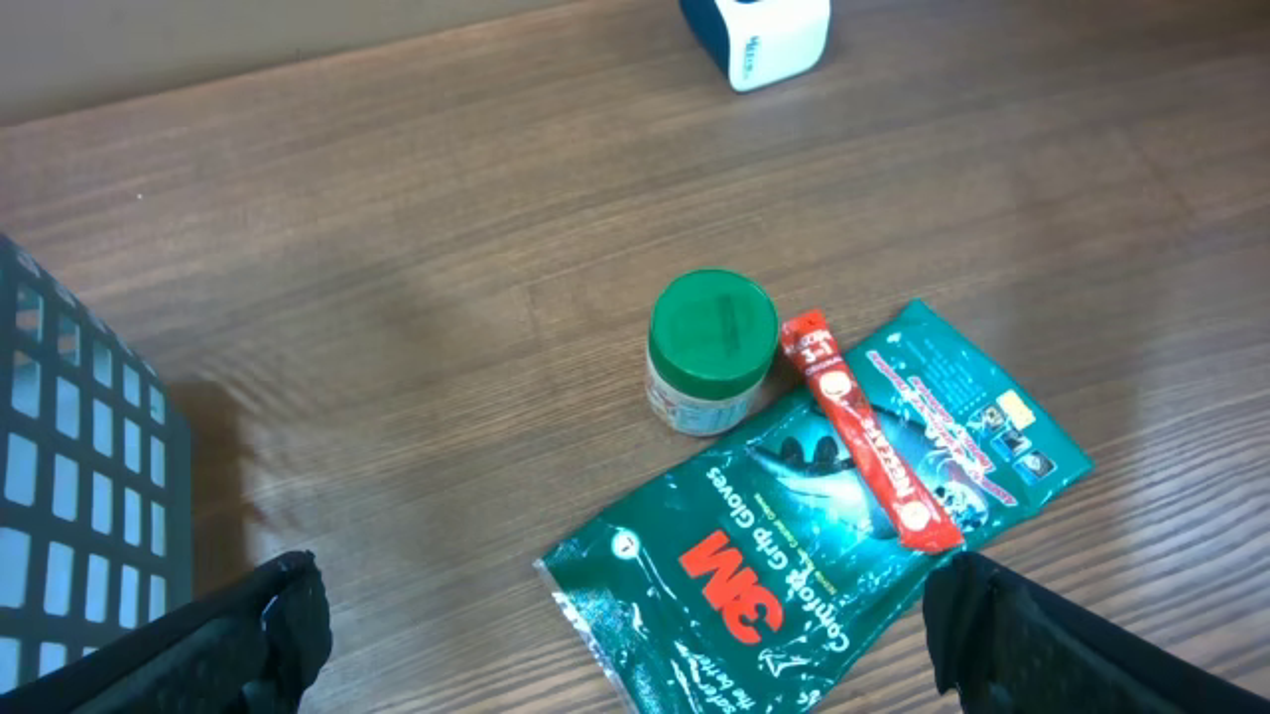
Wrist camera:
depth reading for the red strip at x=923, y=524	343mm
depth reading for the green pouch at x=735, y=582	334mm
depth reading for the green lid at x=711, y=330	325mm
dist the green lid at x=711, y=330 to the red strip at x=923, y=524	157mm
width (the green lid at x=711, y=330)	64mm
